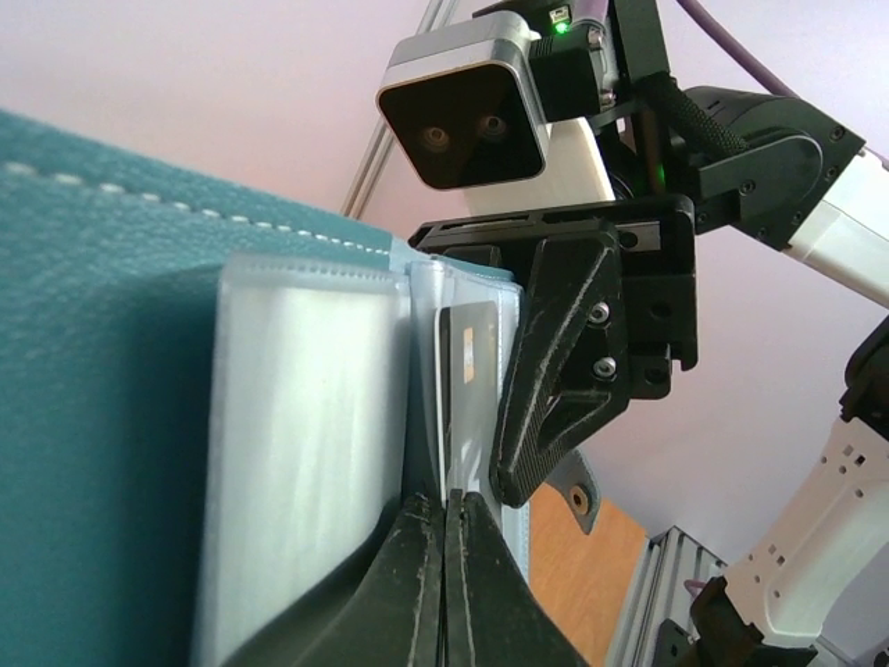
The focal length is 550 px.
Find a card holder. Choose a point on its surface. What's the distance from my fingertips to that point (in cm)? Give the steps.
Where the fingertips would meet: at (443, 522), depth ≈ 9.5 cm
Card holder: at (303, 485), depth ≈ 6.9 cm
Forward = object depth − fingertip depth = 6.9 − 9.5 = -2.6 cm
Right of the fingertips ≈ -1.8 cm
Down from the fingertips ≈ -1.4 cm
Distance = √(forward² + right² + down²) = √((-2.6)² + (-1.8)² + (-1.4)²) = 3.5 cm
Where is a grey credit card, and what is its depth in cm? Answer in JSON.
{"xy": [467, 371], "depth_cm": 11.0}
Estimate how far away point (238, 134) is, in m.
0.694
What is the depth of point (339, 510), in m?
0.076
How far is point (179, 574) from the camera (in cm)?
6.4
